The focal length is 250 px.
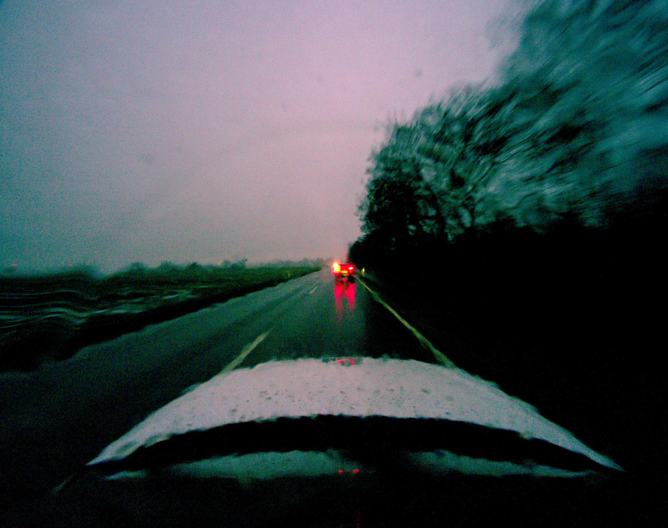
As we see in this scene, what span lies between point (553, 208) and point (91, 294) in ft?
132

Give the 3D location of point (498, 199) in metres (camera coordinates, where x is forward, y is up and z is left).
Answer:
(12.50, 3.10, -8.01)

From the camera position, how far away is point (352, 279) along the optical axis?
21.3m

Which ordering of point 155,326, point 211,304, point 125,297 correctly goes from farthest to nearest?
point 125,297 → point 211,304 → point 155,326

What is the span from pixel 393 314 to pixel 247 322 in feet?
13.8

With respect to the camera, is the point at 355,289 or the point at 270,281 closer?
the point at 355,289

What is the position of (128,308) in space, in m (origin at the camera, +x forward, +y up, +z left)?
(17.54, -3.16, 14.73)

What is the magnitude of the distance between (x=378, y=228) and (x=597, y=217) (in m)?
24.3

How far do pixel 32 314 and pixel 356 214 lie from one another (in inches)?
946

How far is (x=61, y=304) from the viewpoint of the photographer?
68.4 feet

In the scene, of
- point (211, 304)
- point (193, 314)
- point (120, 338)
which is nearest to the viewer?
point (120, 338)

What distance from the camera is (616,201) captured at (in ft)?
20.9

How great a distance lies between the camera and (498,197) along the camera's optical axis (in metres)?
12.3

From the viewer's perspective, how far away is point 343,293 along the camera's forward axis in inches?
835

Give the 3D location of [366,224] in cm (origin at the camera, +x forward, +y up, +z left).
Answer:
(3623, 544, -398)

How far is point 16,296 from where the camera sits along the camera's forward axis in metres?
28.1

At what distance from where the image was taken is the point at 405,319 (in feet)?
21.7

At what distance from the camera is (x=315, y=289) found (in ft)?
50.0

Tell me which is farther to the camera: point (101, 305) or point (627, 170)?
point (101, 305)

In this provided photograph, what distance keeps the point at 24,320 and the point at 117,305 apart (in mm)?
4451

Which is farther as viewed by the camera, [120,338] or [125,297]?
[125,297]

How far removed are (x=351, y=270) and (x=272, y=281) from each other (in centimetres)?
847

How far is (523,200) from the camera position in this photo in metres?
10.2
